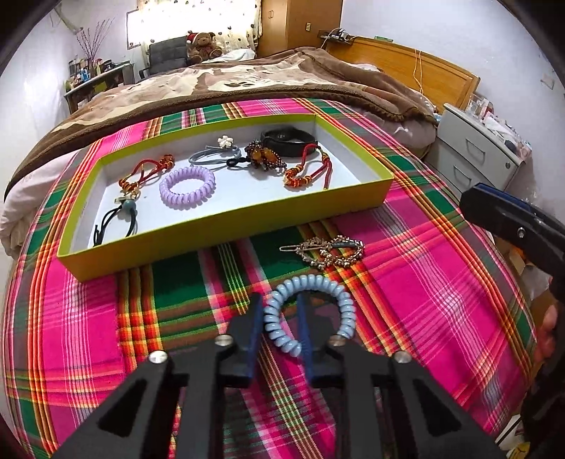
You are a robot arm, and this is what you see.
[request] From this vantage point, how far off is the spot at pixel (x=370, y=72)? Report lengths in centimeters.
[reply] 72 cm
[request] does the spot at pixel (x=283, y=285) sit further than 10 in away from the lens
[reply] Nope
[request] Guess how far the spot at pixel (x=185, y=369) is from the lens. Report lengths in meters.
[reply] 0.06 m
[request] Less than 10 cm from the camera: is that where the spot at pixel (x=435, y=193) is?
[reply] Nope
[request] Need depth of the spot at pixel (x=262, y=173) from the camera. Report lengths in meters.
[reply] 0.20 m
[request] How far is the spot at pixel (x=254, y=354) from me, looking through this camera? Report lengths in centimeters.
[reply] 8 cm
